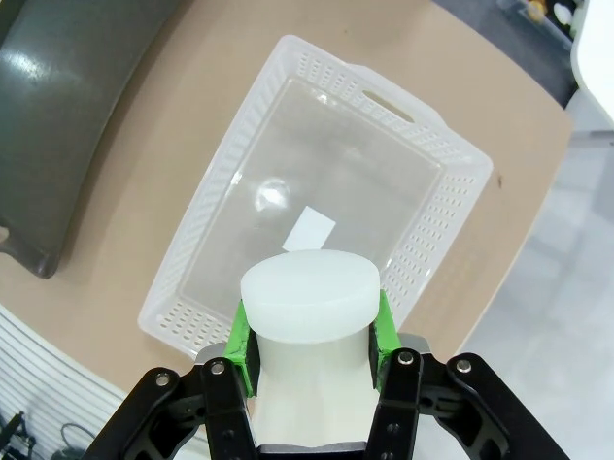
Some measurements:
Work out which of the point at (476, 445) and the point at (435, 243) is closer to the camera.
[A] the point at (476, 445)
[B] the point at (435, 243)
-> A
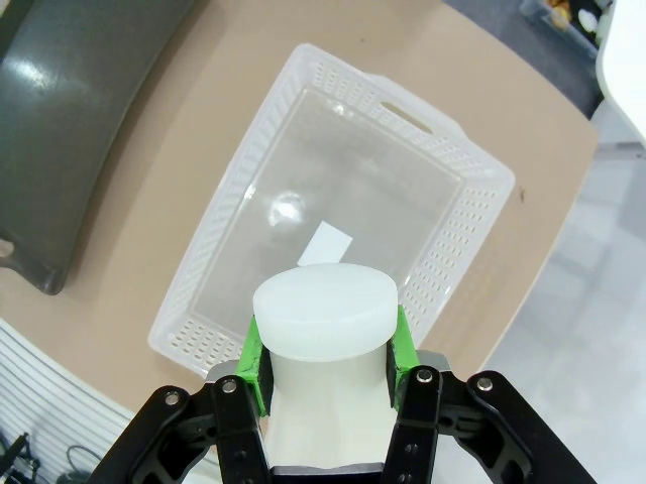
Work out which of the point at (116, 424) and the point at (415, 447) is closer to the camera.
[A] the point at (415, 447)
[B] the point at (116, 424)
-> A
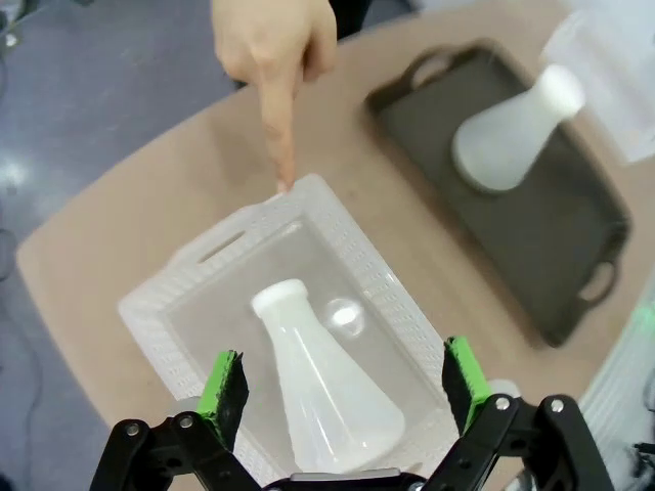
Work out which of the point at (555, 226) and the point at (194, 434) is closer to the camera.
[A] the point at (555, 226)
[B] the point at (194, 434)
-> B
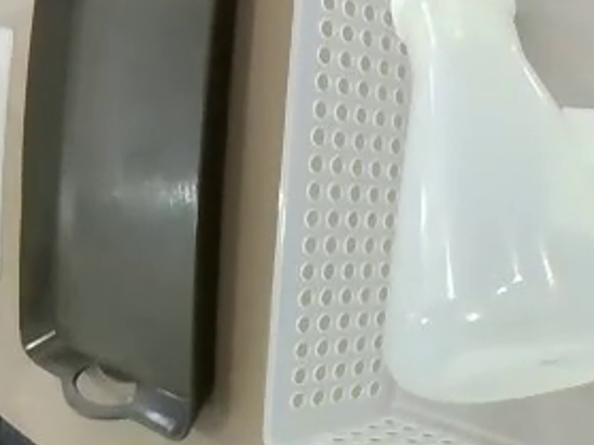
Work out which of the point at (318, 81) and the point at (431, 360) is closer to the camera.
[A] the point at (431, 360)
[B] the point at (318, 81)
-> A
